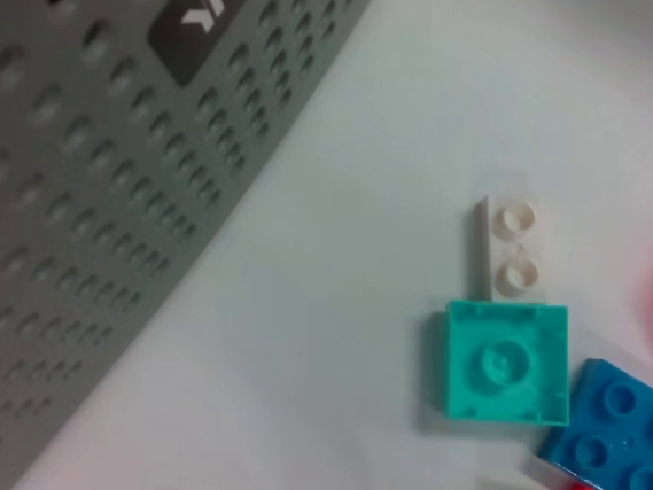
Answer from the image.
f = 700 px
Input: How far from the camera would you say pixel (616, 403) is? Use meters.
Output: About 0.190 m.
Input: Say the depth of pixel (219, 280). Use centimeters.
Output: I'd say 20.4 cm.
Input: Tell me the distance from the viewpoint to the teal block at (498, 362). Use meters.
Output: The teal block at (498, 362) sits about 0.194 m away.
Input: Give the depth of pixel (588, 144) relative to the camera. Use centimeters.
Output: It's about 21.0 cm away.
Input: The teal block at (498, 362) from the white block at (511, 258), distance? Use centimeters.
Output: Roughly 2.9 cm.
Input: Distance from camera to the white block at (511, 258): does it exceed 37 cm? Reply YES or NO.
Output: NO.
